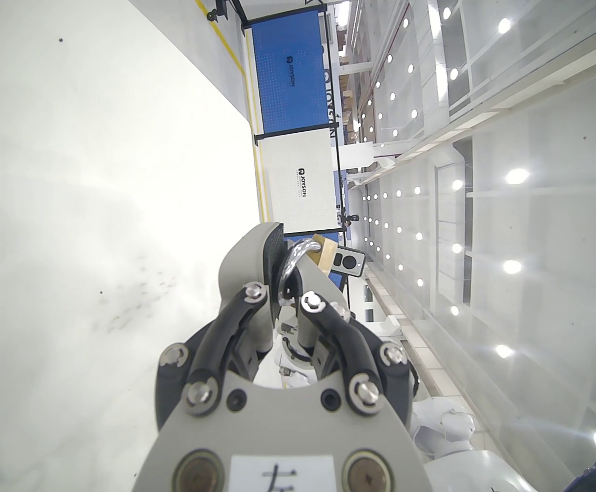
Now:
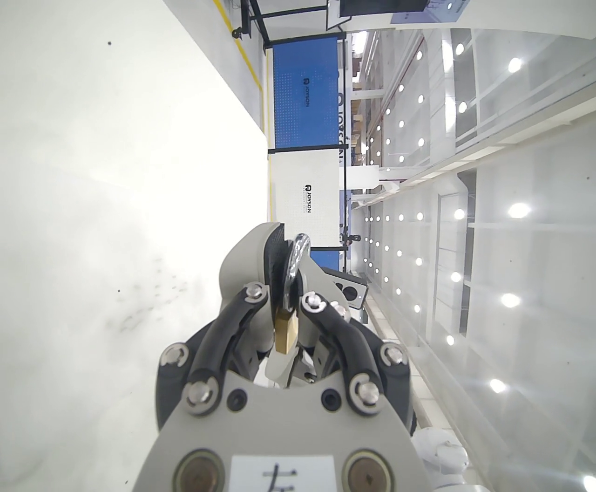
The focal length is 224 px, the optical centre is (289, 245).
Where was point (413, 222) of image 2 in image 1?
[411, 197]
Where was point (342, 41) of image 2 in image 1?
[323, 14]
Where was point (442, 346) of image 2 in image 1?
[447, 317]
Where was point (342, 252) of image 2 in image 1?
[341, 234]
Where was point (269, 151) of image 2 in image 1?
[257, 137]
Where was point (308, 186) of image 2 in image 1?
[301, 170]
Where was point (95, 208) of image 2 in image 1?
[65, 213]
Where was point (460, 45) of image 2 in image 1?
[447, 9]
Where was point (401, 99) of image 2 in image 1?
[390, 71]
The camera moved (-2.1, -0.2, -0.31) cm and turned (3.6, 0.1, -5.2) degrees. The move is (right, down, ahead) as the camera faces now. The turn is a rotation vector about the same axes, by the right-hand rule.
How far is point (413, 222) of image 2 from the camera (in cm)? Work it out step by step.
Same point in image 1: (411, 197)
Lens distortion: small
Corrected for the turn = (411, 197) rotated by (-3.6, -0.1, 5.2) degrees = (412, 223)
Disparity in x = 412 - 413 = -1 px, too small to triangulate
Depth: about 614.6 cm
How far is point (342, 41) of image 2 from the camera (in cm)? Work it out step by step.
Same point in image 1: (323, 14)
Lens distortion: too large to triangulate
Depth: about 267.3 cm
